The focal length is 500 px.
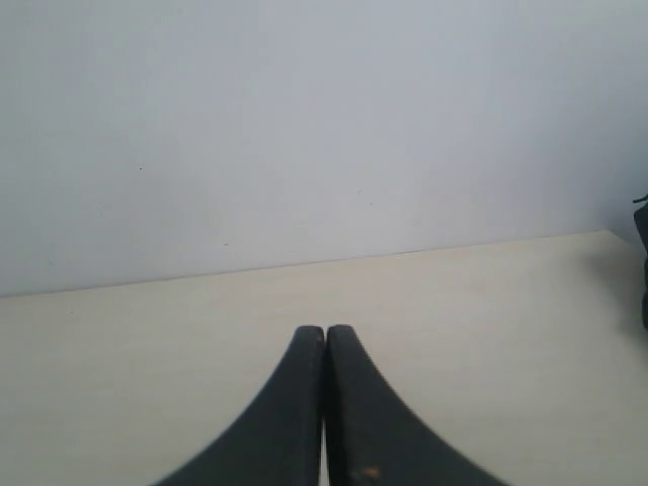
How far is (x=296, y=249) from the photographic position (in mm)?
722

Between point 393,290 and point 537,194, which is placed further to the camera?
point 537,194

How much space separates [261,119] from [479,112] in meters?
0.285

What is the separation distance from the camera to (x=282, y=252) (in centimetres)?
72.3

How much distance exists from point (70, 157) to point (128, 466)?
0.412 metres

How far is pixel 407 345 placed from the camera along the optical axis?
516 millimetres

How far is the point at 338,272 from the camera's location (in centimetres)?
68.5

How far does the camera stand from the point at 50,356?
0.556m

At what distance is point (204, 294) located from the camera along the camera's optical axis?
0.664 m

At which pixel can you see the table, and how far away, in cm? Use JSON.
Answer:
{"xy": [485, 303], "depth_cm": 58.2}

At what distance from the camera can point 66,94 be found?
2.030ft

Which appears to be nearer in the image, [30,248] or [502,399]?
[502,399]

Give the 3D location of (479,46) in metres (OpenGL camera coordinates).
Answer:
(0.194, 0.220, -0.623)

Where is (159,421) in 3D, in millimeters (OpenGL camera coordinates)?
(-144, -175, -444)

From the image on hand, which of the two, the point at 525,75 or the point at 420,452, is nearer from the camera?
the point at 420,452

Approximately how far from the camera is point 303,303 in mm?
616

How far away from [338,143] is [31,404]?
0.447 meters

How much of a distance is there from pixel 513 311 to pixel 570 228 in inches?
9.83
